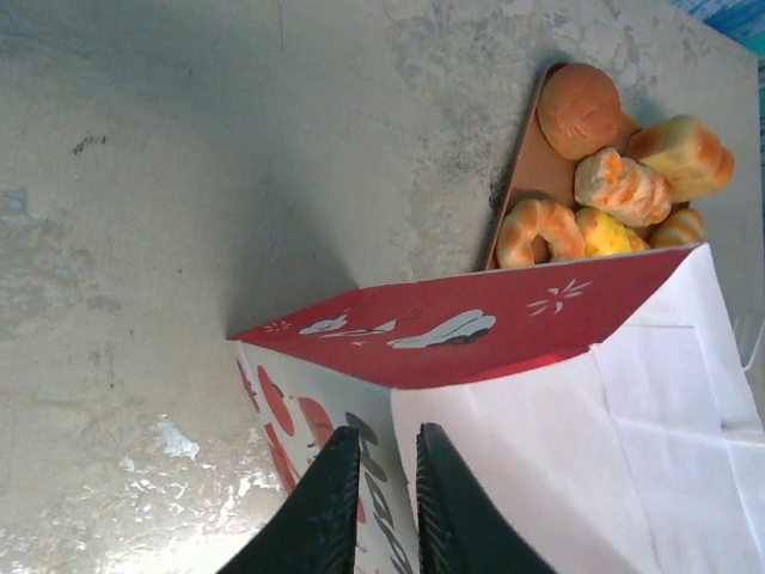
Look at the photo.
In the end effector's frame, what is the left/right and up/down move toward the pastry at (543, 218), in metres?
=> Right by 0.144 metres / down by 0.066 metres.
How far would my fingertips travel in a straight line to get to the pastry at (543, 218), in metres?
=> 0.379 metres.
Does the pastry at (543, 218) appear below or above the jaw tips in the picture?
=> Above.
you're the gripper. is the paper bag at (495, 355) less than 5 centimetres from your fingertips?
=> Yes.
